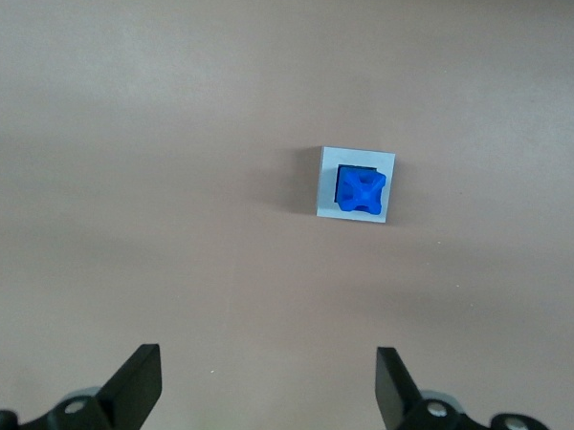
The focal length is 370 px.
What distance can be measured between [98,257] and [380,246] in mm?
448

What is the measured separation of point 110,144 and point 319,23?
350 mm

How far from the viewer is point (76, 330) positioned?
2.041 ft

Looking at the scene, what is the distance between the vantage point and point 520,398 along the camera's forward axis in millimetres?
608

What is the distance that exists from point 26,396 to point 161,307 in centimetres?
30.5

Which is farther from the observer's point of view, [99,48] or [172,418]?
[172,418]

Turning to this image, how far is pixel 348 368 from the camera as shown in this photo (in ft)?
2.010

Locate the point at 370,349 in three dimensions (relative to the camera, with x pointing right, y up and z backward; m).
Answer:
(0.139, -0.223, -0.604)

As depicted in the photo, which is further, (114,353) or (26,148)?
(114,353)

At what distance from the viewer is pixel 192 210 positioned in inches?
22.50

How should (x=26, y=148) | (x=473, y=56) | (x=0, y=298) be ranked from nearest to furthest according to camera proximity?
1. (x=473, y=56)
2. (x=26, y=148)
3. (x=0, y=298)

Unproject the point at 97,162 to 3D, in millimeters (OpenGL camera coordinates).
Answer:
(-286, 79, -563)

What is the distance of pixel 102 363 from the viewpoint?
2.076ft

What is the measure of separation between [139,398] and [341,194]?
1.107 ft

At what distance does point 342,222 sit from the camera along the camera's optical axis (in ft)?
1.848

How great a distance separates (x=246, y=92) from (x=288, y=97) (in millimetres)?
61

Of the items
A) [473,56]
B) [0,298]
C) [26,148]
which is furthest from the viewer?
[0,298]

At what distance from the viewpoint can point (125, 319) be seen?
614mm

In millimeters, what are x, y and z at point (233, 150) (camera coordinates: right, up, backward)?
(-78, 96, -550)

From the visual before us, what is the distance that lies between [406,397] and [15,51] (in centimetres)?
66.7

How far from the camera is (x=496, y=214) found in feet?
1.799

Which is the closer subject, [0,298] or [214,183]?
[214,183]

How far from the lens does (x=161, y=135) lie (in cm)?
55.1
